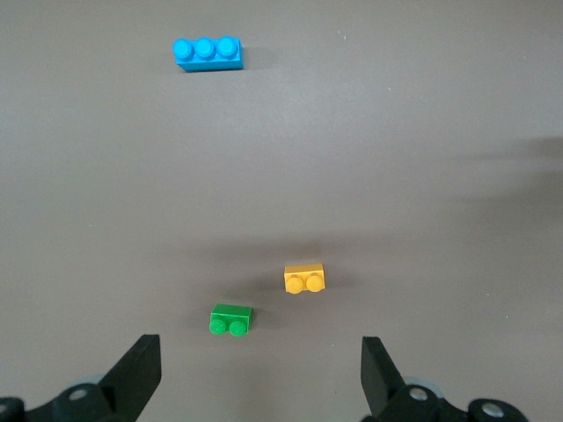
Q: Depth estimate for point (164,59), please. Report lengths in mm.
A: 513 mm
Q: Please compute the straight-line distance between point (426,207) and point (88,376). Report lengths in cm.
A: 66.8 cm
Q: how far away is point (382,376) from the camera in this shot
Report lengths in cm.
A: 12.2 cm
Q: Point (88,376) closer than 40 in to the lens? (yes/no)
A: Yes
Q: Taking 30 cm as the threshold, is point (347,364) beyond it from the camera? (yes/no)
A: Yes
